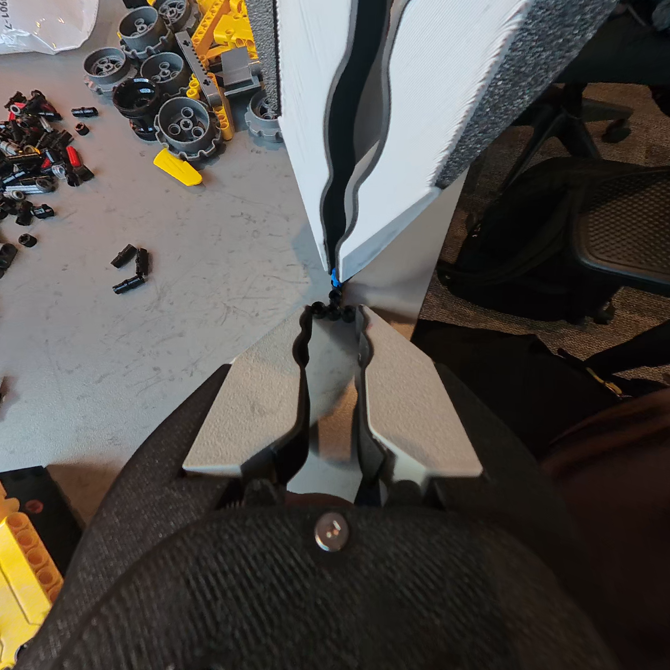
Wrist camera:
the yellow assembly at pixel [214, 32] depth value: 20.5 centimeters
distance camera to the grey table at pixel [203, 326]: 15.7 centimeters
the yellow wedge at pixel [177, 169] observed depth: 17.9 centimeters
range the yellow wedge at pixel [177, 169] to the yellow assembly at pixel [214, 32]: 11.9 centimeters
